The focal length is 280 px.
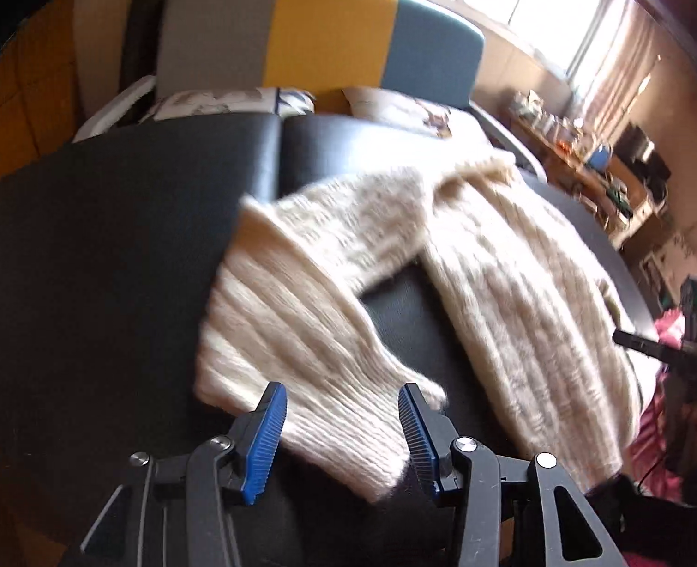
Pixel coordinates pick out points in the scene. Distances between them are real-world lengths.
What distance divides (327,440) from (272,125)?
1.355 feet

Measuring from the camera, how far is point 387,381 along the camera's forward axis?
16.8 cm

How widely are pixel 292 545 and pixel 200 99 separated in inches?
34.66

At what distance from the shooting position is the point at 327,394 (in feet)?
0.515

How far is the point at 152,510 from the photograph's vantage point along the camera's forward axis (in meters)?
0.044

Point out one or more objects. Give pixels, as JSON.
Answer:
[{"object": "cluttered wooden desk", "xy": [591, 160]}]

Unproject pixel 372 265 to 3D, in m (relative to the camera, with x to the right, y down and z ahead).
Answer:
(0.019, -0.014, 0.222)

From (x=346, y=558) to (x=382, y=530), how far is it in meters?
0.030

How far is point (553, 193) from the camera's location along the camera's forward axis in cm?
55.0

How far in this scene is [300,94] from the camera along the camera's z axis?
27.64 inches

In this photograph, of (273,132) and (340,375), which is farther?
(273,132)

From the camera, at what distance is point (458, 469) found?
6.6cm

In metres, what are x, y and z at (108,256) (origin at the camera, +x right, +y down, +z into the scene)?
(-0.217, -0.032, 0.190)

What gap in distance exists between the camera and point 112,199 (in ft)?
0.748

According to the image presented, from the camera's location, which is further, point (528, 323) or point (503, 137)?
point (503, 137)

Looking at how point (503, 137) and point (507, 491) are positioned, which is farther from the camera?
point (503, 137)

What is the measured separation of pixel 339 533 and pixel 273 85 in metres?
1.037

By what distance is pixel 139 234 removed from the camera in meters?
0.210
